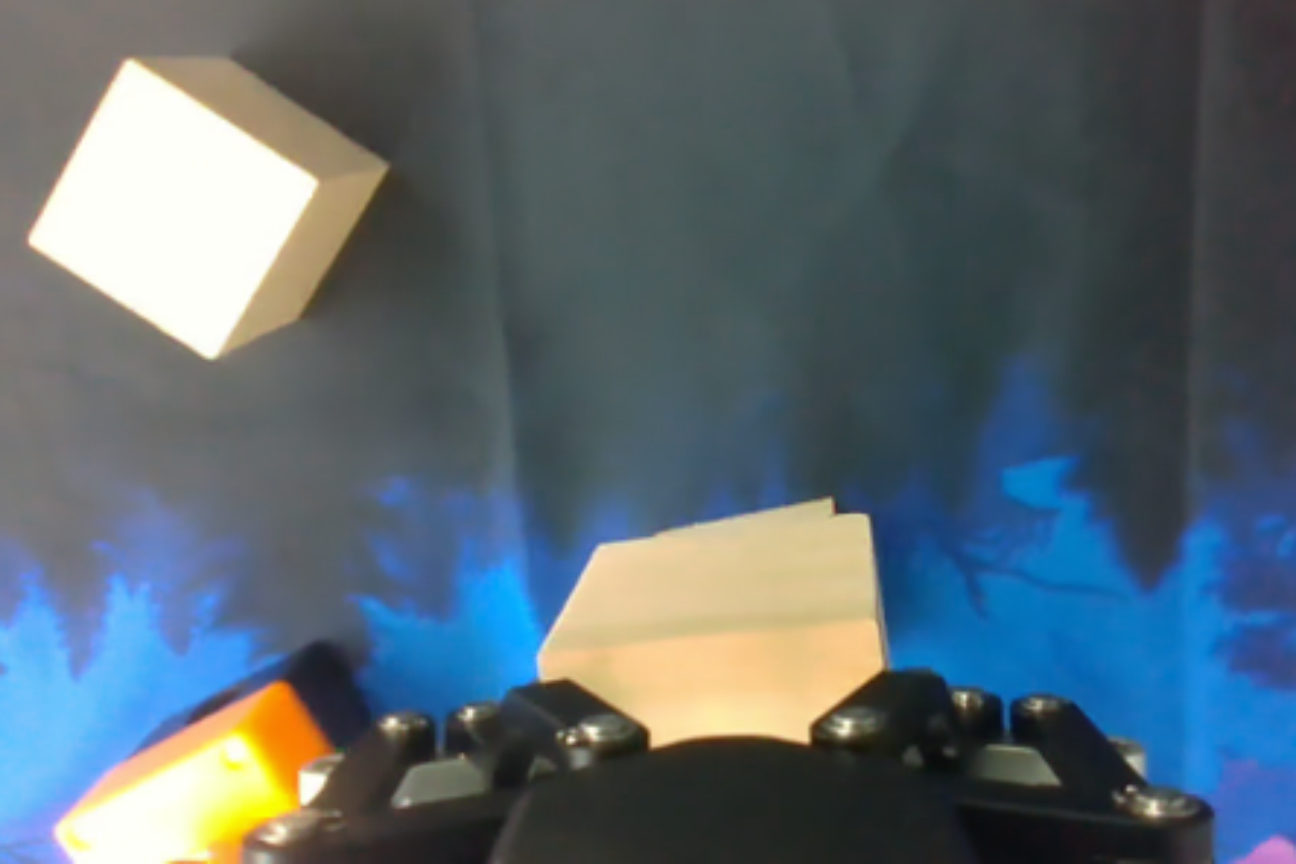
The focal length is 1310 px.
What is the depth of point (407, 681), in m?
0.452
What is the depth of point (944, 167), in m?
0.404
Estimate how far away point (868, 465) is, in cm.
42.6
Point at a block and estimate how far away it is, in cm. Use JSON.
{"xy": [214, 188], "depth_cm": 36.0}
